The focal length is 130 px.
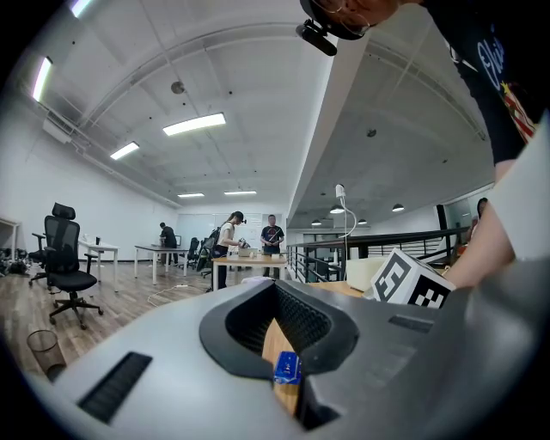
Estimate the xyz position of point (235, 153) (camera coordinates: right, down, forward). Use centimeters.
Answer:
(-112.9, -196.8, 365.1)

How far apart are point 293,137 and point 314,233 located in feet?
15.66

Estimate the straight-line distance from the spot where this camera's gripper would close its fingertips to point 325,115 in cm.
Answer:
147.0

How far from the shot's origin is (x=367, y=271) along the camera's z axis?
1.331 feet

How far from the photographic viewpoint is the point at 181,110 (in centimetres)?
195.3

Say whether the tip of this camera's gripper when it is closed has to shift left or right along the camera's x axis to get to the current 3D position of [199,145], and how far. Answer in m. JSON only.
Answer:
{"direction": "left", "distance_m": 2.107}

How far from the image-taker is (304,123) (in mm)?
2559

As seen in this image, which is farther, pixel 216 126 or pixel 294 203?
pixel 294 203

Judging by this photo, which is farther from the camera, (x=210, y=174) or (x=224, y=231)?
(x=210, y=174)

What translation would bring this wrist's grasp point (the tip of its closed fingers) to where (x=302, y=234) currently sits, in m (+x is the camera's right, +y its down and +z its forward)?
(1.530, 0.801, 6.374)

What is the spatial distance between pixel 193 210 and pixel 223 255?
4417 millimetres

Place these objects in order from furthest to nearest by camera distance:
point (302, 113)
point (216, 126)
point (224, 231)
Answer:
point (216, 126) > point (302, 113) > point (224, 231)

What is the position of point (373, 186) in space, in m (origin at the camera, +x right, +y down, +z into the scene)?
(4.230, -1.290, 4.573)

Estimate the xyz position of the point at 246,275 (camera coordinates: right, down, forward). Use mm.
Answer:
(-856, 1869, 3919)

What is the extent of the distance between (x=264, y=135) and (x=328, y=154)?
184.2 centimetres

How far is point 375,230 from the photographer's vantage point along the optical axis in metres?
5.45

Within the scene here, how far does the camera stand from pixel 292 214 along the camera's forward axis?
15.794 ft

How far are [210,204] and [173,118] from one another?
3.83 m

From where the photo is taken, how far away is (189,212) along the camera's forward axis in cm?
533.0

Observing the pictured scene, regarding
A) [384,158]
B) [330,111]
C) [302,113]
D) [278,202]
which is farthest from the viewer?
[278,202]

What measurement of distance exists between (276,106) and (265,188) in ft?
12.54

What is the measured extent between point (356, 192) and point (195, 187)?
7447 mm

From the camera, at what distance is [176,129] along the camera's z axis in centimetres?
163.8

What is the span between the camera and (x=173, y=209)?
5286mm

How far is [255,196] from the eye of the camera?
18.812 feet

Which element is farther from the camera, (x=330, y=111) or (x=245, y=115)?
(x=245, y=115)

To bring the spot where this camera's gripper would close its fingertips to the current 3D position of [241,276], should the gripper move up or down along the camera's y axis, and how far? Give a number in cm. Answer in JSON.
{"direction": "down", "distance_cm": 179.8}
